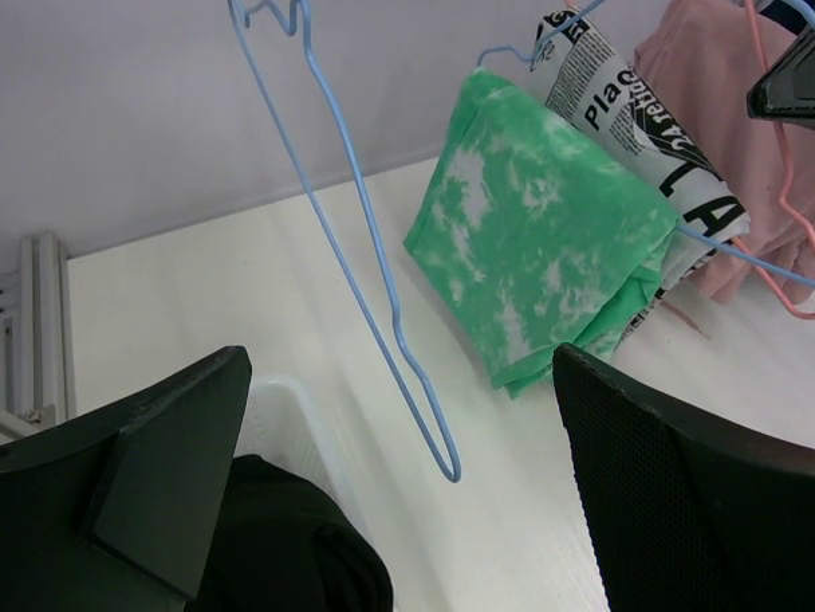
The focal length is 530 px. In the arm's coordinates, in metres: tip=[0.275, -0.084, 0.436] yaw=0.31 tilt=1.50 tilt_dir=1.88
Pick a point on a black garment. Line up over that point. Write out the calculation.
Black garment: pixel (292, 545)
Spot straight below the gripper: (396, 576)
Gap right in the picture ≈ -0.063 m
Gap up in the picture ≈ -0.011 m (measured in the arm's xy plane; from this camera angle, the point appears above the landing spot)
Picture right, in the arm's axes = (cos(yaw), sin(yaw)) = (cos(0.31), sin(0.31)) = (0.952, 0.305)
Picture up, in the arm's axes = (-sin(yaw), cos(yaw)) = (-0.305, 0.952)
Move = gap right * picture right + gap up * picture up = -0.063 * (0.952, 0.305) + (-0.011) * (-0.305, 0.952) = (-0.057, -0.030) m
Goal = tip + move = (0.275, -0.084) + (-0.057, -0.030) = (0.218, -0.114) m
Distance to move = sqrt((-0.057)^2 + (-0.030)^2) = 0.064 m
Lined up before moving (within 0.02 m)? 0.064 >= 0.02, so no
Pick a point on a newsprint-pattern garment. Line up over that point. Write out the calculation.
Newsprint-pattern garment: pixel (628, 102)
Spot straight below the gripper: (396, 576)
Gap right in the picture ≈ 0.187 m
Gap up in the picture ≈ 0.298 m
Picture right, in the arm's axes = (cos(yaw), sin(yaw)) = (cos(0.31), sin(0.31)) = (0.952, 0.305)
Picture up, in the arm's axes = (-sin(yaw), cos(yaw)) = (-0.305, 0.952)
Move = gap right * picture right + gap up * picture up = 0.187 * (0.952, 0.305) + 0.298 * (-0.305, 0.952) = (0.087, 0.341) m
Goal = tip + move = (0.275, -0.084) + (0.087, 0.341) = (0.362, 0.257) m
Distance to move = sqrt(0.087^2 + 0.341^2) = 0.352 m
Lined up before moving (within 0.02 m)? 0.352 >= 0.02, so no
